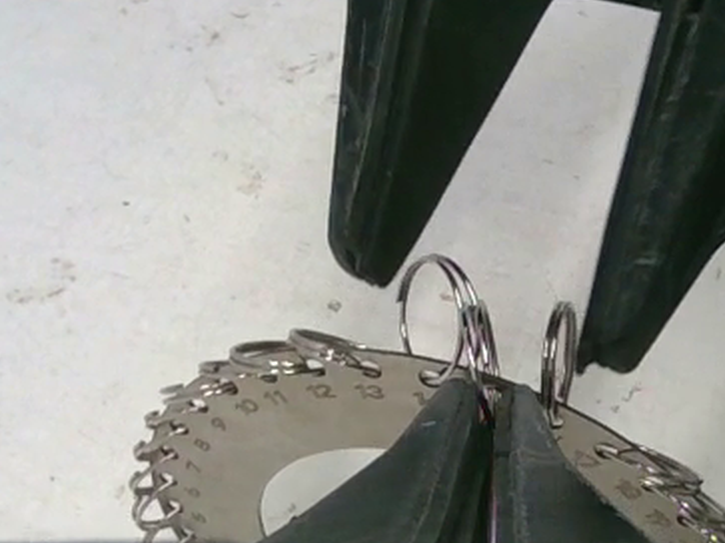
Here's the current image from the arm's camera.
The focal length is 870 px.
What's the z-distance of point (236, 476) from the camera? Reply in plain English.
The camera is 18.3 cm from point (236, 476).
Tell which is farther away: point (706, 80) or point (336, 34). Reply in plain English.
My answer is point (336, 34).
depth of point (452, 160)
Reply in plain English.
The depth is 14.9 cm.
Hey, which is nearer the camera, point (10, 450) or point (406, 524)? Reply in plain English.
point (406, 524)
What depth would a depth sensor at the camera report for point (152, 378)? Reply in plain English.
It's about 32.3 cm away.
